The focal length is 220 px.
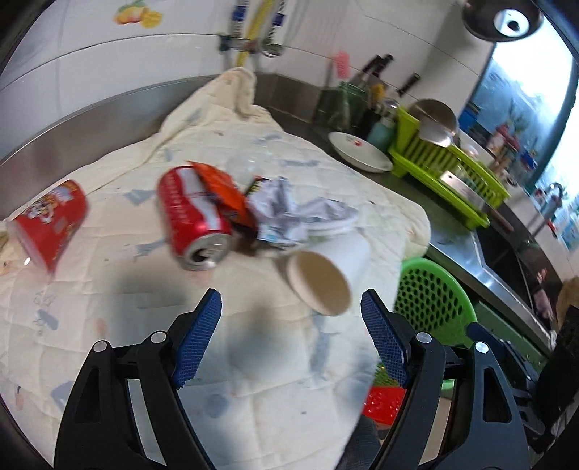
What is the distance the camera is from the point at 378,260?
30.5cm

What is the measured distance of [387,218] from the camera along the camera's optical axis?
1.231 feet

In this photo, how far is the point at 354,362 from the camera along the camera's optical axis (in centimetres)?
19.6

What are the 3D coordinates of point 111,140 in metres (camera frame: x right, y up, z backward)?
(-0.312, 0.162, -0.268)

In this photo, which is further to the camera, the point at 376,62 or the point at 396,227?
the point at 376,62

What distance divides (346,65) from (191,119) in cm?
48.9

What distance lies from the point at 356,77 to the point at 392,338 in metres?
0.904

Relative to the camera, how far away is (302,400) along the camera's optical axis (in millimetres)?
160

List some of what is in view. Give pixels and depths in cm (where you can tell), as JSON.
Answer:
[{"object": "white paper cup", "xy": [325, 271], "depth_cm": 20.3}, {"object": "sink", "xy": [506, 253]}, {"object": "red cup", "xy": [50, 220]}, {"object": "green dish rack", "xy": [452, 166], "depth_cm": 46.0}, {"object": "orange wrapper", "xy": [224, 195], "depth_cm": 20.6}, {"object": "white plate", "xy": [358, 152], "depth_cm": 57.1}]

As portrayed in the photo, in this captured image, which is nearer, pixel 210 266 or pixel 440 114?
pixel 210 266

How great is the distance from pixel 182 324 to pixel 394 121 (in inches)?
28.02

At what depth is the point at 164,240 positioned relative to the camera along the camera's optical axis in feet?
0.748

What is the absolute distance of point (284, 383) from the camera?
0.551 feet

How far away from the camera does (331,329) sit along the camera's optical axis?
0.711 feet

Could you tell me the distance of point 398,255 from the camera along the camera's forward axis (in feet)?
1.063

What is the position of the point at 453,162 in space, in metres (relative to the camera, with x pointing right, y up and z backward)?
(0.427, 0.188, -0.450)

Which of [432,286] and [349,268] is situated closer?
[349,268]

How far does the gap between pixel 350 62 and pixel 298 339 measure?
90.7 cm
